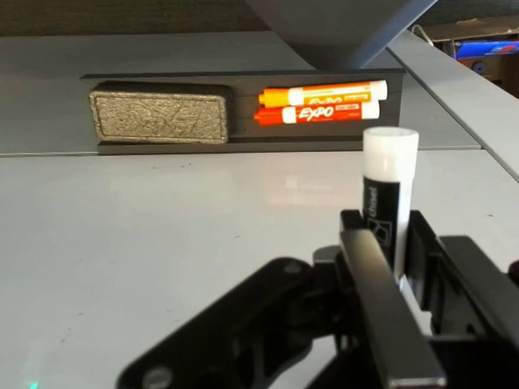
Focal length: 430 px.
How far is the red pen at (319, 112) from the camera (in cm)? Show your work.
Physical size ~ 12.3 cm
Endpoints: (254, 117), (379, 109)
Apparent size = sqrt((379 - 254)**2 + (117 - 109)**2) = 125 px
Depth = focal length * physical size / apparent size = 430 * 12.3 / 125 = 42.3 cm
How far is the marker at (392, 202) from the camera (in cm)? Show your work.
Physical size ~ 1.6 cm
Endpoints: (363, 202), (410, 202)
Apparent size = 410 - 363 = 47 px
Depth = focal length * physical size / apparent size = 430 * 1.6 / 47 = 14.6 cm
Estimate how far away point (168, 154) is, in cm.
43.9
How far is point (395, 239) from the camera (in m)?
0.151
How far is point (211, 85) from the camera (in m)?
0.416
